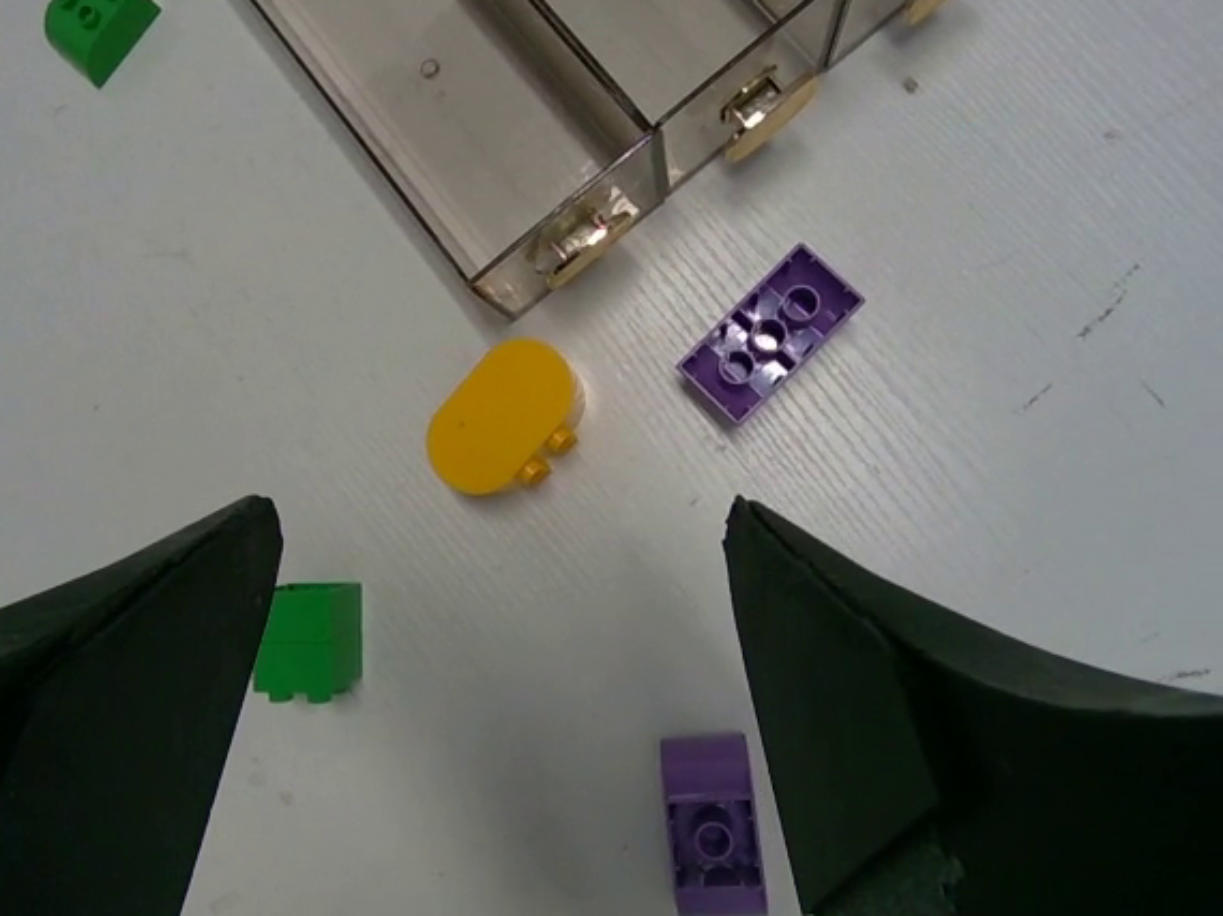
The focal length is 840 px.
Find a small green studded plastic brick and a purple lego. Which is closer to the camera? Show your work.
Small green studded plastic brick: at (99, 16), depth ≈ 36.9 cm
Purple lego: at (801, 305), depth ≈ 31.1 cm
Compare the depths: 31.1 < 36.9
Answer: purple lego
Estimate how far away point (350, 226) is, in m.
0.359
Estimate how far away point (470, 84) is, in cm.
35.4
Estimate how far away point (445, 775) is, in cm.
33.2
